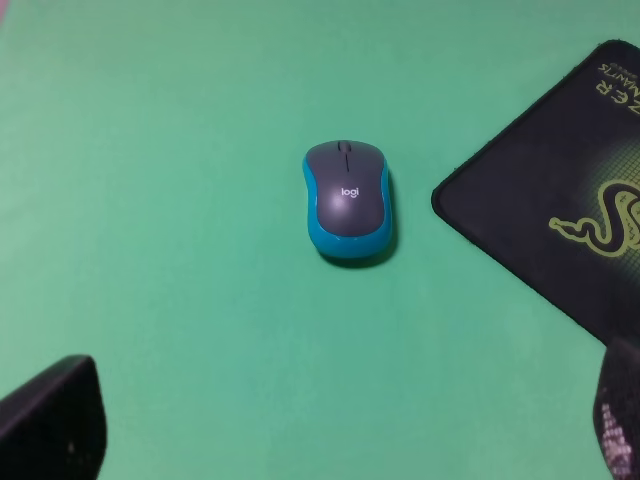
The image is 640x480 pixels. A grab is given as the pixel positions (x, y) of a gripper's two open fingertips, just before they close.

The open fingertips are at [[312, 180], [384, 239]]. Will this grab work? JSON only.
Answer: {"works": false, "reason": "too_narrow"}

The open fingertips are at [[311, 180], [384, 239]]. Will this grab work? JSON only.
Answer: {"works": false, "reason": "too_narrow"}

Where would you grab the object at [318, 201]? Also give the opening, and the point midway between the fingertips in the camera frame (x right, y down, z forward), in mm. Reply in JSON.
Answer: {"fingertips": [[290, 204], [402, 204]], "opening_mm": 77, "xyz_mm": [15, -26, 414]}

